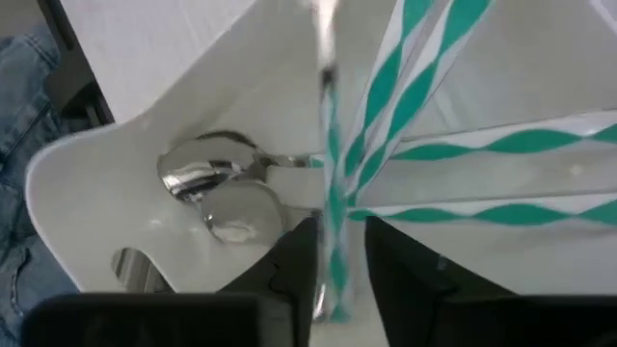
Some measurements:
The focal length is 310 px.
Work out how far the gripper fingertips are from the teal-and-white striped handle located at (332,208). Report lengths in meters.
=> About 0.030 m
